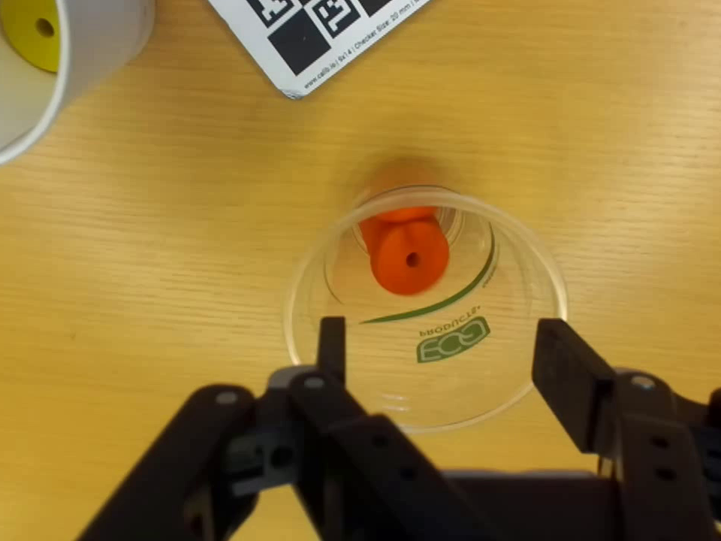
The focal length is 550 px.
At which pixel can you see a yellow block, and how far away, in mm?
(35, 31), 223 mm

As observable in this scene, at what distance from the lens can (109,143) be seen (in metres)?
0.270

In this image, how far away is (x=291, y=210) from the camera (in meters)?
0.285

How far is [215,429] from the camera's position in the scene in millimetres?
103

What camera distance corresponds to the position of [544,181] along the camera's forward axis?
0.904 ft

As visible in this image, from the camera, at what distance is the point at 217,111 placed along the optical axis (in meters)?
0.262

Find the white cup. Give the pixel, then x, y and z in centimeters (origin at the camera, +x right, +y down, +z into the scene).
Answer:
(104, 46), at (-8.3, -7.3, 17.7)

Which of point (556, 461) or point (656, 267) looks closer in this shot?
point (656, 267)

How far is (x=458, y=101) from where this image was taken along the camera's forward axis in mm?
258

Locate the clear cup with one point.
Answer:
(460,403)

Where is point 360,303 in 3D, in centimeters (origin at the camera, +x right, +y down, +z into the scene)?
(0.0, 1.9, 30.9)

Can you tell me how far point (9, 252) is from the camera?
11.83 inches

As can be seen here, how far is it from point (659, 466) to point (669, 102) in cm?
21.8

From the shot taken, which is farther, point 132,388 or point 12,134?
point 132,388

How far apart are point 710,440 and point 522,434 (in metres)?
0.253

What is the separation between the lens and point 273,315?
1.037ft

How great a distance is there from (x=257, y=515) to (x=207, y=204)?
0.247m

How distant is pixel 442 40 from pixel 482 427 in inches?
9.17

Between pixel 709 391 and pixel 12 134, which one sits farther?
pixel 709 391

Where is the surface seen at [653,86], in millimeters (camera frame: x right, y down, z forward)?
(132, -83, 253)
